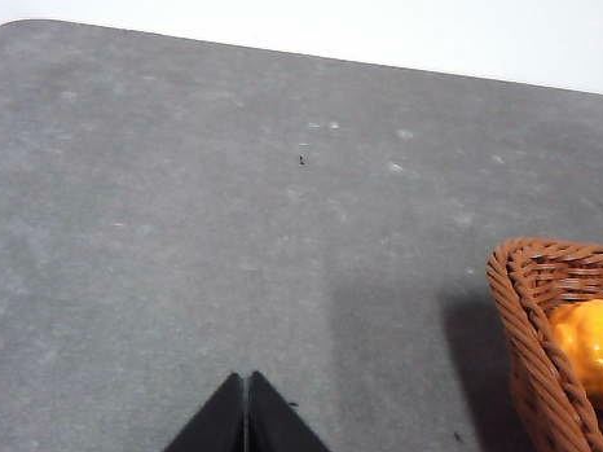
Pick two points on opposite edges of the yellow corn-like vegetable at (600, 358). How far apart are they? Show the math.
Actual size ≈ 4.5 cm
Opposite edges: (600, 299), (600, 406)
Apparent size = 406 - 299 = 107 px
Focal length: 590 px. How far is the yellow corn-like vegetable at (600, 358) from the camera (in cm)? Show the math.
Distance from the camera = focal length · actual size / apparent size = 590 · 4.5 / 107 = 24.8 cm
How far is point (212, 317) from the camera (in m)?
0.315
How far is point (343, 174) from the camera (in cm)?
47.1
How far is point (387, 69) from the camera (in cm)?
71.1
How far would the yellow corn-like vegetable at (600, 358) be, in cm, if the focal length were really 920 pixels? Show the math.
Distance from the camera = focal length · actual size / apparent size = 920 · 4.5 / 107 = 38.7 cm
